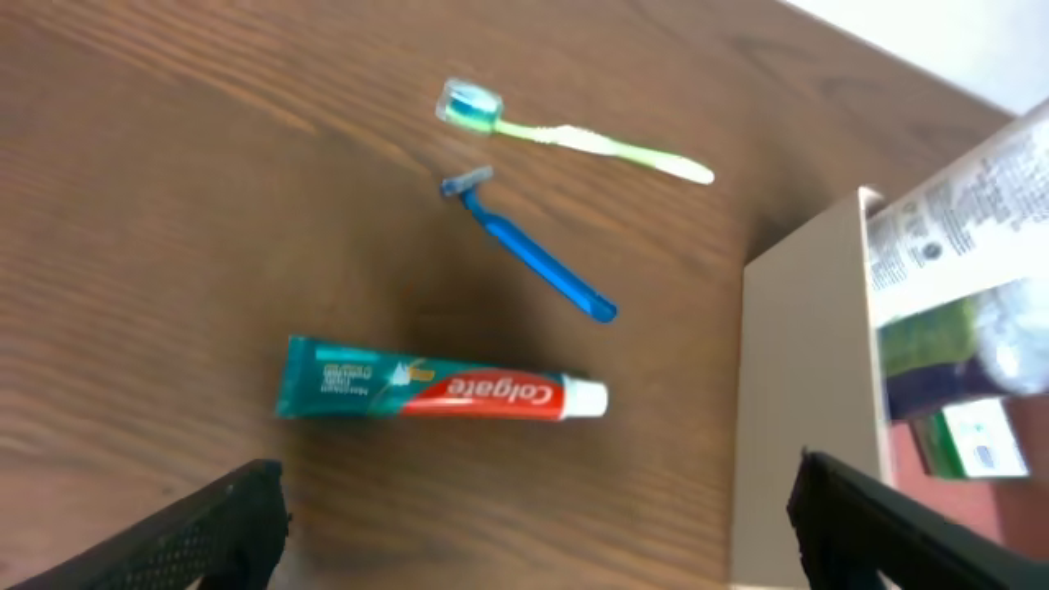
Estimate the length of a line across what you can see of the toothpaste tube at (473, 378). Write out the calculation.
Actual span ≈ 13.9 cm
Edges: (284, 376), (591, 380)
Apparent span = sqrt((591 - 284)^2 + (380 - 376)^2) = 307 px
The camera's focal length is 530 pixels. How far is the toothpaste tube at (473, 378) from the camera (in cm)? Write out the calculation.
Depth = focal length * actual span / apparent span = 530 * 13.9 / 307 = 24.0 cm
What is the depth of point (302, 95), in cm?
29.3
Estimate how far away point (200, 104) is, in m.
0.27
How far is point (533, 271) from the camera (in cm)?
29.3
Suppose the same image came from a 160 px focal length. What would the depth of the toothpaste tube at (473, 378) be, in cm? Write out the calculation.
Depth = focal length * actual span / apparent span = 160 * 13.9 / 307 = 7.2 cm
